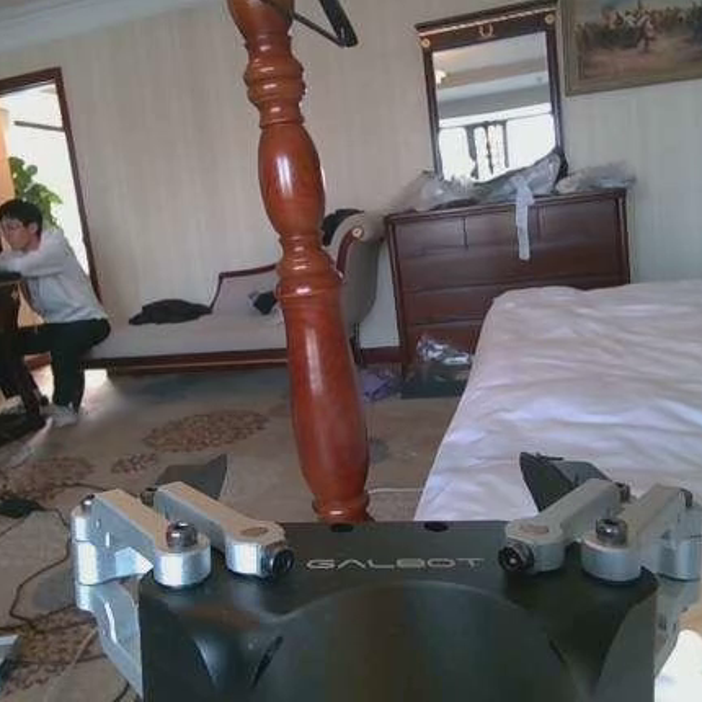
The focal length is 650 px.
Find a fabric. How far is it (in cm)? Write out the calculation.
Pixel: (61, 293)
Opposite edges: (28, 299), (83, 267)
Size in pixels = √((83 - 28)² + (299 - 267)²) = 64 px
Real size ≈ 33.2 cm
Depth = focal length × real size / size in pixels = 650 × 33.2 / 64 = 337.2 cm
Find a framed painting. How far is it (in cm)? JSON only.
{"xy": [652, 20], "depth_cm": 329.6}
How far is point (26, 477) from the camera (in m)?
2.657
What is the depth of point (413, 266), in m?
3.374
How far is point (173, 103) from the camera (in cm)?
409.6
